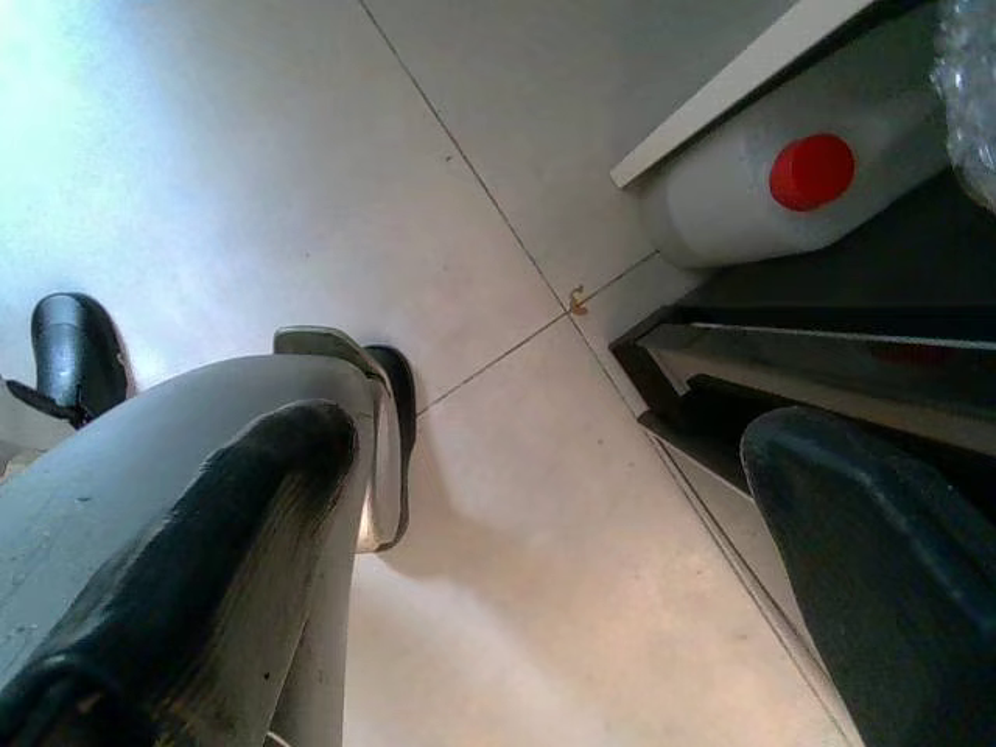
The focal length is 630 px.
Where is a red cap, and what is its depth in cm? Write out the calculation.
Location: (810, 173)
Edge pixels: (796, 140), (827, 203)
Apparent span = √((827 - 796)² + (203 - 140)²) = 70 px
True span ≈ 4.3 cm
Distance from the camera = focal length × true span / apparent span = 630 × 4.3 / 70 = 38.7 cm
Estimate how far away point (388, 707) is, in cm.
65.8
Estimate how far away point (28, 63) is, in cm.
54.1
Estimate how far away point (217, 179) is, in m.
0.566
